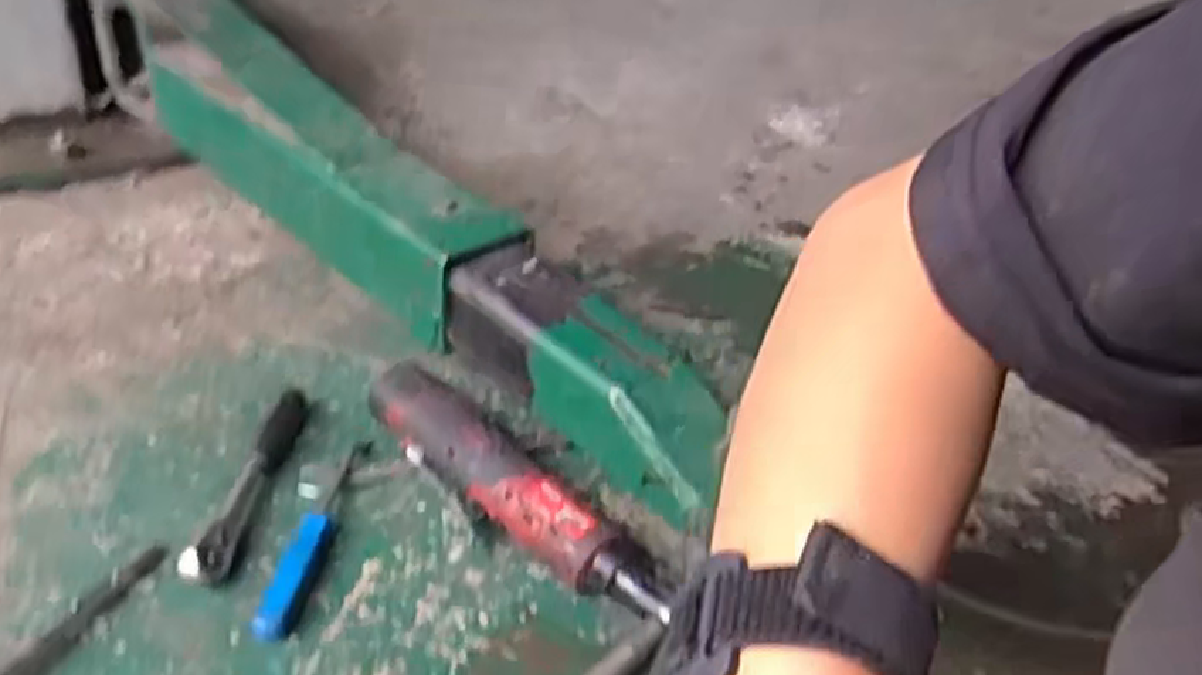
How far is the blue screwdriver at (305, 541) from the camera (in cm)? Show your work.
Opposite edges: (358, 442), (264, 641)
Real span parallel to the image plane ≈ 14.6 cm
Span in pixels = √((358 - 264)² + (641 - 442)²) = 220 px
Focal length ≈ 1120 px
Depth = focal length × real span / span in pixels = 1120 × 14.6 / 220 = 74.3 cm
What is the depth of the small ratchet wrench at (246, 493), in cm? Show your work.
Opposite edges: (304, 394), (187, 580)
Real span parallel to the image plane ≈ 15.2 cm
Span in pixels = √((304 - 187)² + (580 - 394)²) = 220 px
Depth = focal length × real span / span in pixels = 1120 × 15.2 / 220 = 77.4 cm
